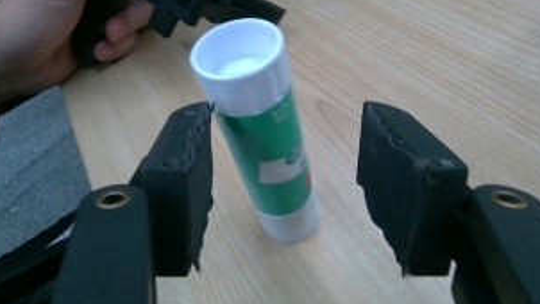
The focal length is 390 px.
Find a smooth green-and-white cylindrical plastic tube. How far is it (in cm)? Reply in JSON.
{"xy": [238, 56], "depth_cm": 11.1}
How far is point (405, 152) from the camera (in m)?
0.076
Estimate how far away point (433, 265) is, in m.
0.076
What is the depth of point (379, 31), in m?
0.242
